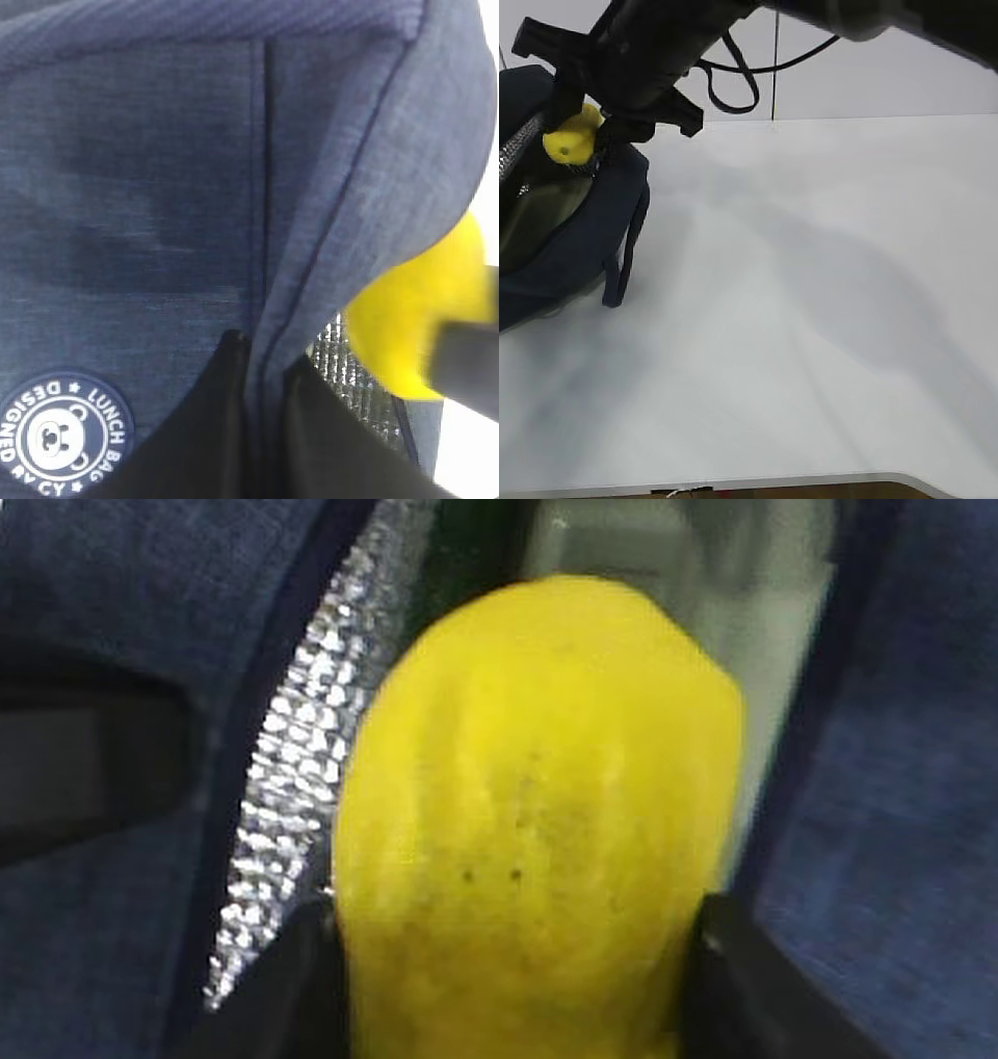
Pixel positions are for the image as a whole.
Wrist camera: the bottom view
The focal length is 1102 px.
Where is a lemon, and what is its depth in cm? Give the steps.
Location: (530, 868)
Opposite edges: (331, 851), (693, 923)
Size in pixels = √((693 − 331)² + (923 − 851)²) = 369 px
Physical size ≈ 3.7 cm
Distance from the camera = focal length × physical size ÷ size in pixels = 1102 × 3.7 ÷ 369 = 11.0 cm
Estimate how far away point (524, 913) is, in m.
0.102
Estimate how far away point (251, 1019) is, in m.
0.091
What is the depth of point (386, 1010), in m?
0.108
